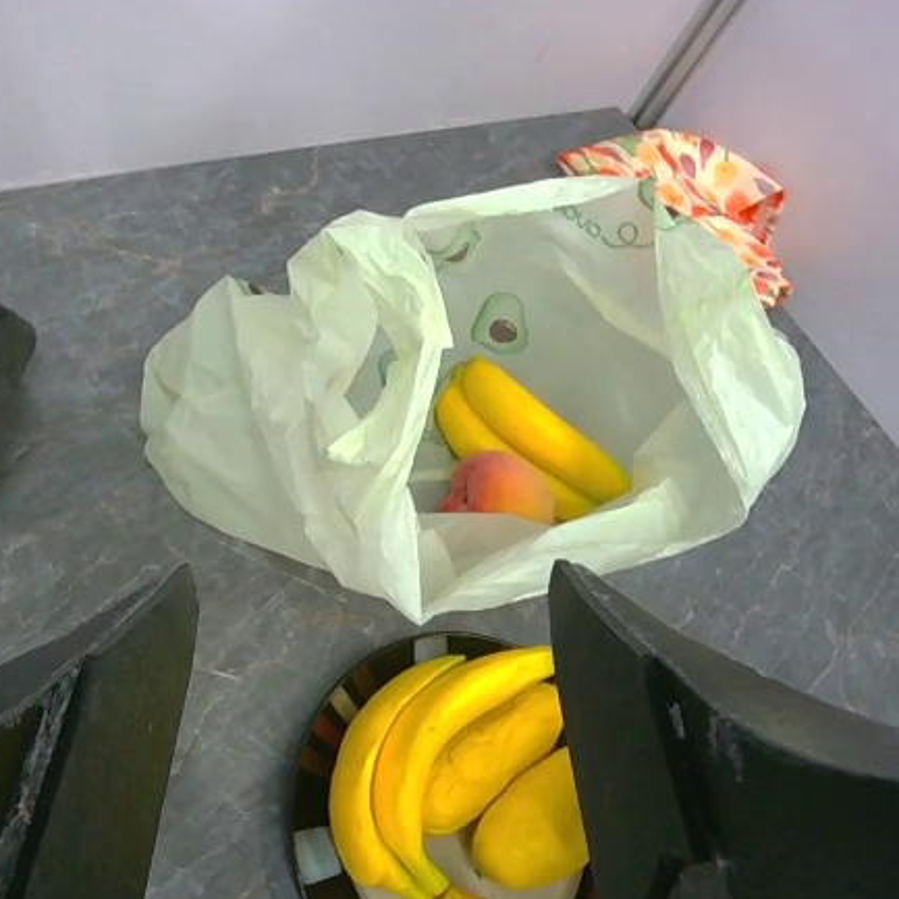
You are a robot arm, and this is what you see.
Q: By how much should the gripper move forward to bring its tips level with the plastic bag at x=287, y=405, in m? A rough figure will do.
A: About 0.17 meters
Q: By how much should the gripper move forward to bring its tips level with the peach at x=495, y=482, in m? A rough figure will do.
A: About 0.26 meters
Q: Does the yellow fruit at x=530, y=841 appear on the left or right relative to the tool tip?
A: Right
Q: find the forward offset of the yellow fruit at x=530, y=841 from the fingertips along the approach axis
I need it in m. A rough figure will do.
A: About 0.05 meters
Q: If you want to line up with the peach at x=495, y=482, is it a left or a right move?
A: Right
Q: How far left or right should I steer the arm to line up with the plastic bag at x=287, y=405, in m? A rough figure will do.
A: Left: 0.04 meters
